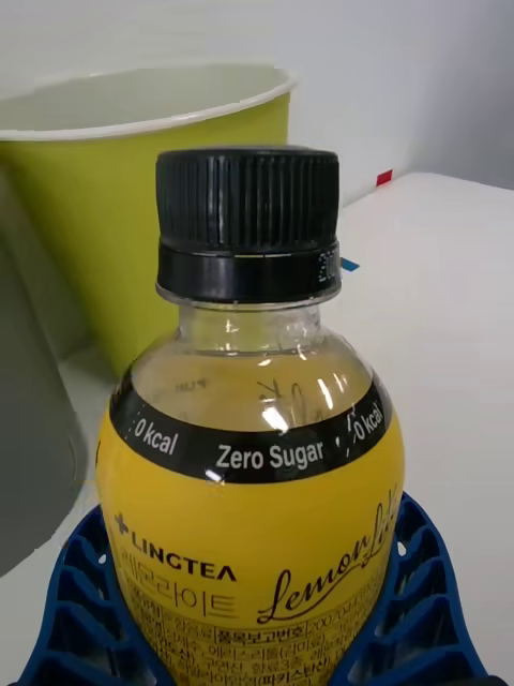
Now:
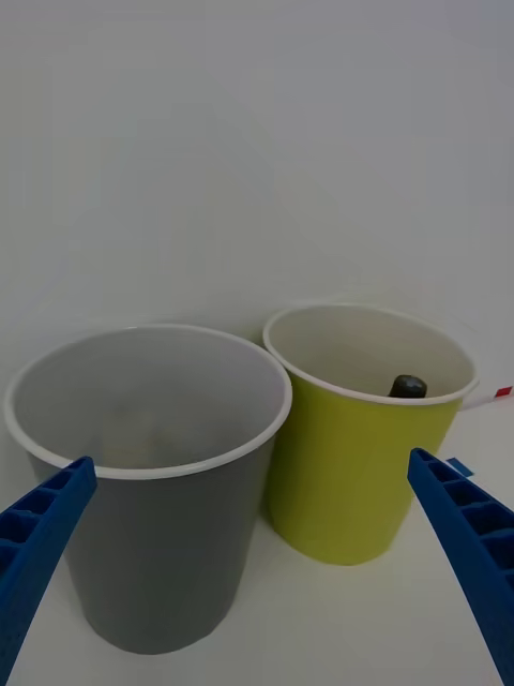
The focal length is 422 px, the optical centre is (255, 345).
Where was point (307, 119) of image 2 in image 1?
out of view
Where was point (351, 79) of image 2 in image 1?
out of view
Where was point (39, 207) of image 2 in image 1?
out of view
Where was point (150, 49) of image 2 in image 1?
out of view
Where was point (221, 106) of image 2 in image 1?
out of view
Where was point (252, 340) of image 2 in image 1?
out of view
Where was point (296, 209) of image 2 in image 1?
out of view
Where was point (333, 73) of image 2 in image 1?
out of view
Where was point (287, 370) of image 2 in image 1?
out of view
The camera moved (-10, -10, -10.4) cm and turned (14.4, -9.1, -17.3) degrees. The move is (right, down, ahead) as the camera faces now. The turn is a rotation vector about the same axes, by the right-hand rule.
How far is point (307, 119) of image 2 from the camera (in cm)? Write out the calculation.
Same point in image 1: out of view, so can't triangulate
Depth by eye ≈ 40.5 cm
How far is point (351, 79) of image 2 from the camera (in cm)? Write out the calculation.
Same point in image 1: out of view, so can't triangulate
Depth by eye ≈ 40.7 cm
